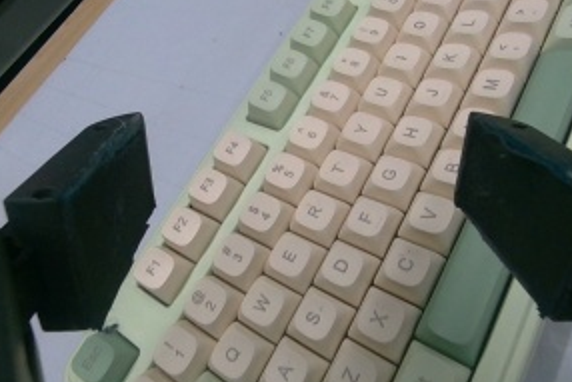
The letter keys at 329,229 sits 16 cm from the camera.
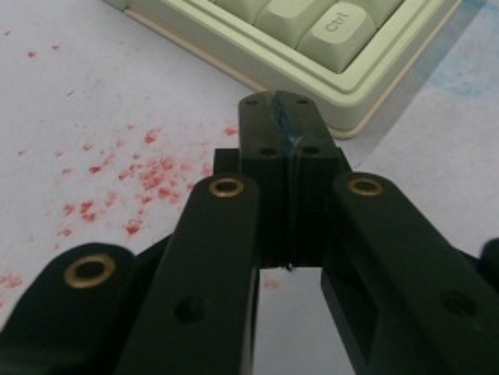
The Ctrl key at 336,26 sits 13 cm from the camera.
